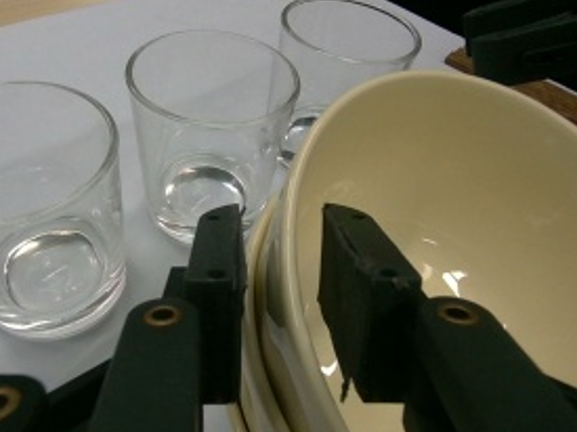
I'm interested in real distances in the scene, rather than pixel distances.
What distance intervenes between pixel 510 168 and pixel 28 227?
0.14m

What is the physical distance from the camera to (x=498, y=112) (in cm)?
12.6

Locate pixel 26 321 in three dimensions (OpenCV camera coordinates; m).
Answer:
(-0.105, 0.042, 0.172)

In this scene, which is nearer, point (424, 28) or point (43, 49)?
point (43, 49)

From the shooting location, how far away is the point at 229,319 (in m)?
0.07

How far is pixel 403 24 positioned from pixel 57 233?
0.694 feet

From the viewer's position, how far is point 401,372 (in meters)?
0.08

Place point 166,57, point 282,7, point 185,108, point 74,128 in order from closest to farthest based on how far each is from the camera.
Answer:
point 74,128 < point 166,57 < point 185,108 < point 282,7

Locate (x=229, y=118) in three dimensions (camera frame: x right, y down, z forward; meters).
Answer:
(-0.033, -0.053, 0.247)

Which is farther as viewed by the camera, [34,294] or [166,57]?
[166,57]

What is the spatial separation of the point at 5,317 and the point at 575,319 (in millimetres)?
197

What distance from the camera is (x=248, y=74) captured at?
0.23m

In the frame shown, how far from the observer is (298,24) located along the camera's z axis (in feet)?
0.83

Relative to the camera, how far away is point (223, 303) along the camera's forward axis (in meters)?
0.07

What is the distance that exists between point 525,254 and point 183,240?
15.1 cm

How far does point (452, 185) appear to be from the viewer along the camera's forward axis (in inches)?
6.11

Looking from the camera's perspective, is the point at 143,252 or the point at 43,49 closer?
the point at 143,252

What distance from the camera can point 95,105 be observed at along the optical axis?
0.537 feet

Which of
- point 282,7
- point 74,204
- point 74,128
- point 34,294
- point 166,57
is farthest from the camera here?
point 282,7

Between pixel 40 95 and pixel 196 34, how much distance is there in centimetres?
7.8

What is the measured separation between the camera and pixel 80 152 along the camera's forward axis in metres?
0.19

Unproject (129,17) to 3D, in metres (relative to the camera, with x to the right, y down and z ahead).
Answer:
(-0.139, -0.173, 0.381)

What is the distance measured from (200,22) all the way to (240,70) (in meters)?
0.20
